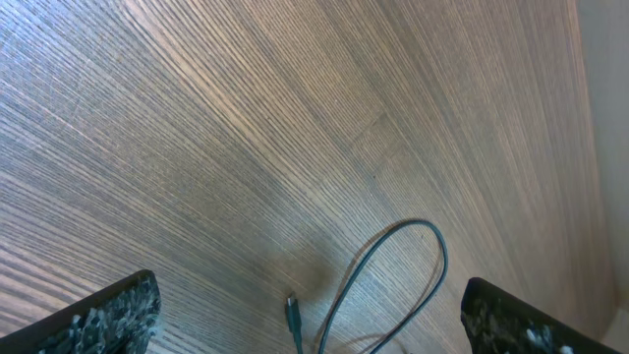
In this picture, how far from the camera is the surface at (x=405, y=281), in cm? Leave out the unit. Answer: 32.8
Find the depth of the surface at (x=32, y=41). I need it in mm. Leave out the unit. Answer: 145
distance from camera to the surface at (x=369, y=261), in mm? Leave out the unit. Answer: 293
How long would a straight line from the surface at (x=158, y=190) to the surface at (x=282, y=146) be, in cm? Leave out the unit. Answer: 8.3
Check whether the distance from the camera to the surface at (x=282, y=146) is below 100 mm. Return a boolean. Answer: false
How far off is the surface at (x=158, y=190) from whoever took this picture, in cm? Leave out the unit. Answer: 18.8
